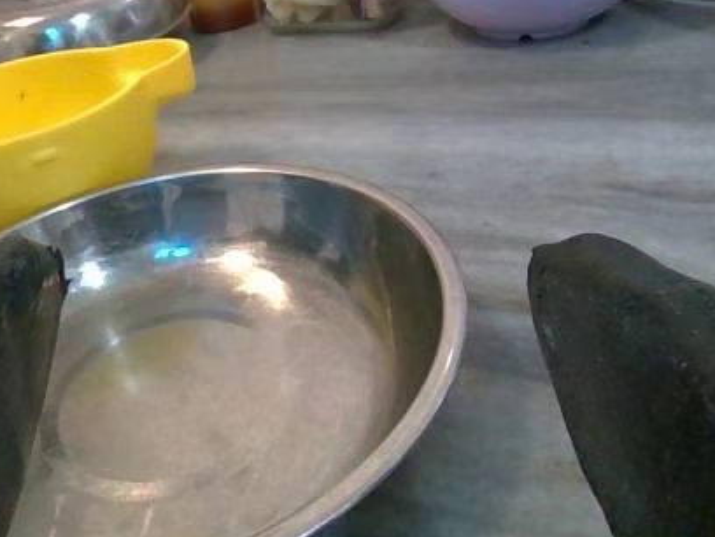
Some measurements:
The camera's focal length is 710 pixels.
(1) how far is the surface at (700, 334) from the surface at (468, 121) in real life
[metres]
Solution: 0.266 m
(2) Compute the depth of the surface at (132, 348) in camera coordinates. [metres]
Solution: 0.211 m
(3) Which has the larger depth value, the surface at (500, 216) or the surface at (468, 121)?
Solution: the surface at (468, 121)
